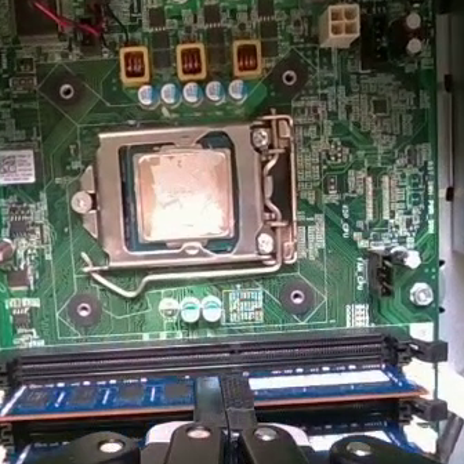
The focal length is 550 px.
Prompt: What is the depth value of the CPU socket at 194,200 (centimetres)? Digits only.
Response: 18.4

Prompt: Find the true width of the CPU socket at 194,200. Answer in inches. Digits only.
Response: 2.0

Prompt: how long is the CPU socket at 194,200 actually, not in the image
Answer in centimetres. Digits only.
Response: 7.3

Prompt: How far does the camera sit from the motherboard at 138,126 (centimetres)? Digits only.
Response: 18.3

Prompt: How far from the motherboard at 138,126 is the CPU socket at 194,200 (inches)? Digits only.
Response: 1.2

